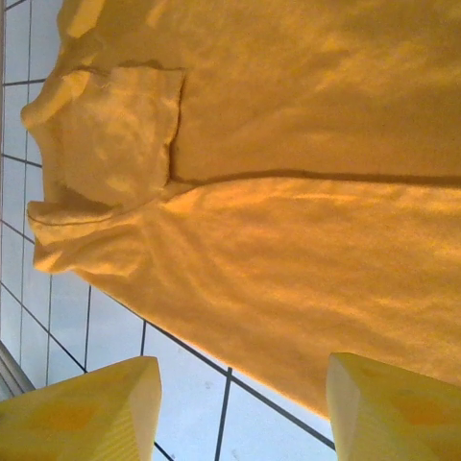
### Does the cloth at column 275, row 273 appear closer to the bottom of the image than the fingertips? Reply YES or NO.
NO

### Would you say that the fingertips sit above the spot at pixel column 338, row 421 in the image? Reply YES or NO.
YES

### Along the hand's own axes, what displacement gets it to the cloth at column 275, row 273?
right: 20 millimetres, down: 42 millimetres, forward: 114 millimetres

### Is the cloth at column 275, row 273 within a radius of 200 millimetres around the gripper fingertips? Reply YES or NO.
YES

